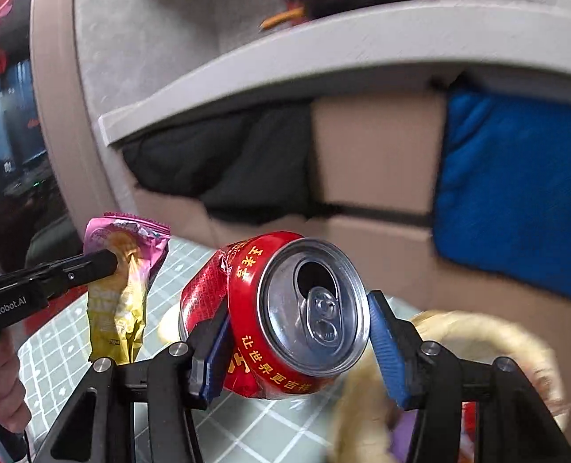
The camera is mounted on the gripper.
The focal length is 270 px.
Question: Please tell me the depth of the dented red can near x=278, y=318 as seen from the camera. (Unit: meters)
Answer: 0.096 m.

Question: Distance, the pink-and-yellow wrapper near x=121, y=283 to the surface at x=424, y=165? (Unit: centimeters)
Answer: 28.0 cm.

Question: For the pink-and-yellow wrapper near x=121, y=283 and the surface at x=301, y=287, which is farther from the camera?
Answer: The pink-and-yellow wrapper near x=121, y=283.

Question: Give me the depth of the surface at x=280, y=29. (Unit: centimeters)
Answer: 79.2 cm.

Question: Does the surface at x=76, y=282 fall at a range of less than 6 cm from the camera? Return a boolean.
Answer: False

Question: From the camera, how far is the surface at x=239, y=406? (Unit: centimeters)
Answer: 25.4 cm.

